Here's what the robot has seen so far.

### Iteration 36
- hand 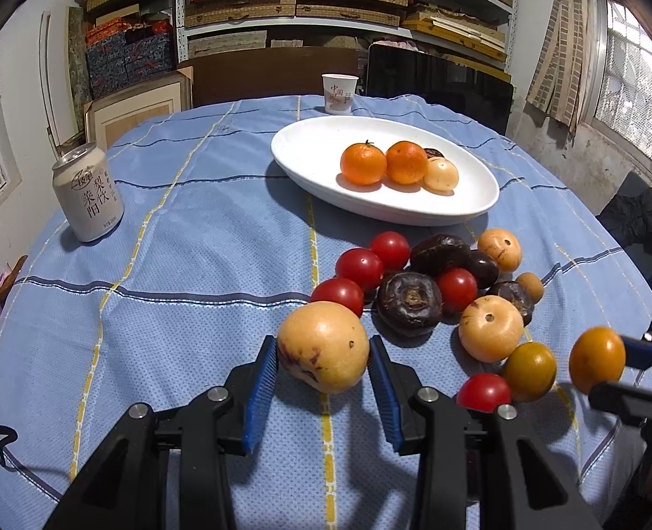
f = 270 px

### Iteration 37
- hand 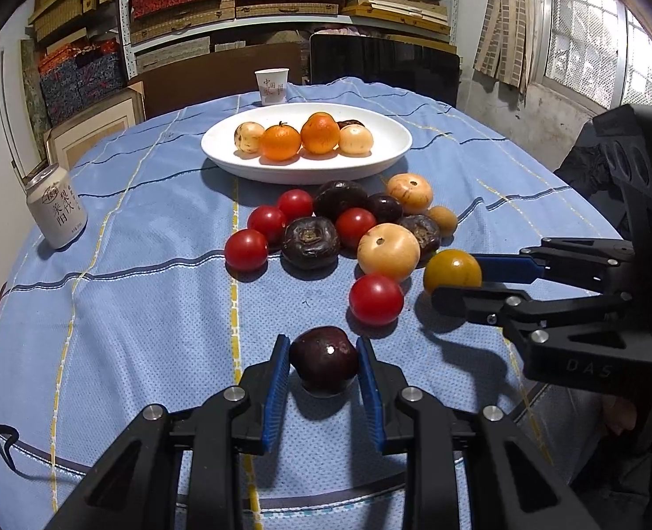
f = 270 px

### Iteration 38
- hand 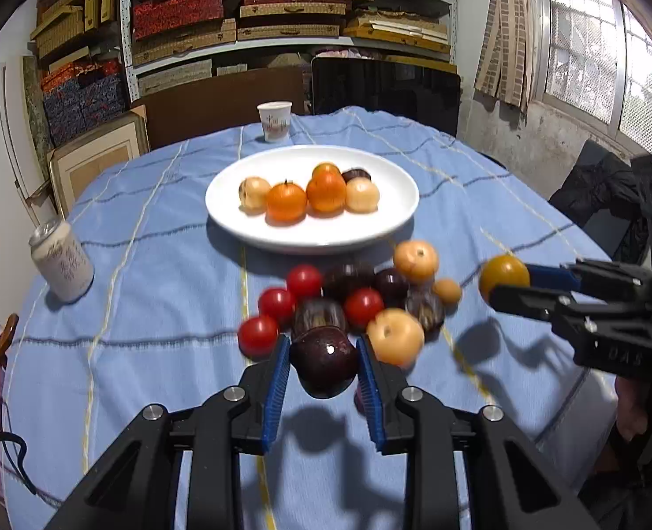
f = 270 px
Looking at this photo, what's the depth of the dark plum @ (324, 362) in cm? 10.4
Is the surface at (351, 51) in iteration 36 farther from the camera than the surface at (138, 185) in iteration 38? yes
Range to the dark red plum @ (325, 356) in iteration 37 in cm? 10.6
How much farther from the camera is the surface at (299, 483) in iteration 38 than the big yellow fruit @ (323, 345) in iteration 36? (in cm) 2.1
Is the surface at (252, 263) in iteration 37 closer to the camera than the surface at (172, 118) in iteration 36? yes
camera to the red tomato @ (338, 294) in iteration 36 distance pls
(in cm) 14.7
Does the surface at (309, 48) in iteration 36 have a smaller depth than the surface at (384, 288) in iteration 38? no
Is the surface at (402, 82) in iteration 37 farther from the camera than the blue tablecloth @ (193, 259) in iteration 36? yes
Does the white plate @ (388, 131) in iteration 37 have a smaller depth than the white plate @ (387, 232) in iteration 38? no
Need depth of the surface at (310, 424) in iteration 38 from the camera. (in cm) 15.2
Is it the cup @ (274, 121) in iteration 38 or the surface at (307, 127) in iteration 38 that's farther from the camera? surface at (307, 127) in iteration 38
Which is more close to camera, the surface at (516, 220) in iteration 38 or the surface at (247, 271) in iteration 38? surface at (247, 271) in iteration 38
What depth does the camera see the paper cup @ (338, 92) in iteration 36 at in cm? 45.6
